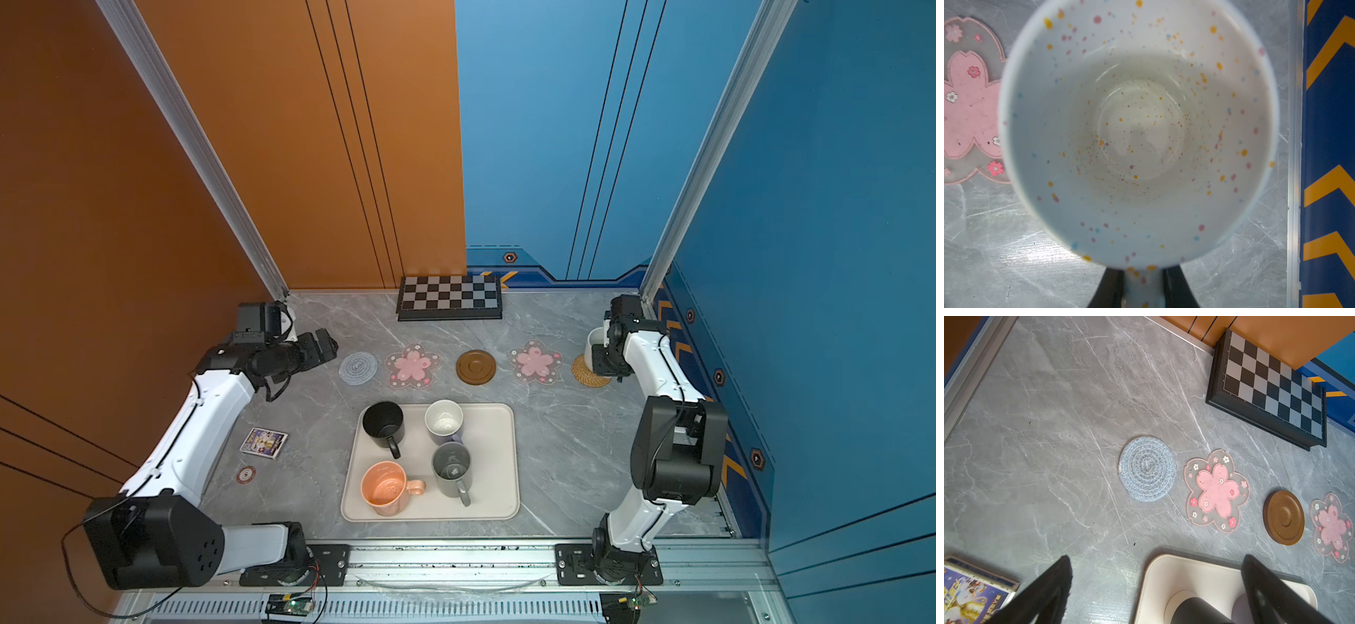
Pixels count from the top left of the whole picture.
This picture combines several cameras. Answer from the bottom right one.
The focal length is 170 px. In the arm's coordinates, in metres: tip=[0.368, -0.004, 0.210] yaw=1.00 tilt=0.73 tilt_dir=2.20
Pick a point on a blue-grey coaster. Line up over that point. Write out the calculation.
Blue-grey coaster: pixel (1147, 468)
Spot straight below the gripper: (1117, 526)
Gap right in the image ≈ 0.047 m
Gap up in the image ≈ 0.091 m
Image right, in the arm's axes = (cos(yaw), sin(yaw)) = (cos(1.00), sin(1.00)) = (0.540, 0.841)
Image up, in the arm's axes = (-sin(yaw), cos(yaw)) = (-0.841, 0.540)
Move = gap right * image right + gap up * image up = 0.047 * (0.540, 0.841) + 0.091 * (-0.841, 0.540) = (-0.051, 0.089) m
Target = tip + move = (0.368, -0.004) + (-0.051, 0.089) = (0.317, 0.085) m
Distance to move = sqrt((-0.051)^2 + 0.089^2) = 0.103 m
Lined up to begin with (within 0.02 m)? 0.103 >= 0.02, so no
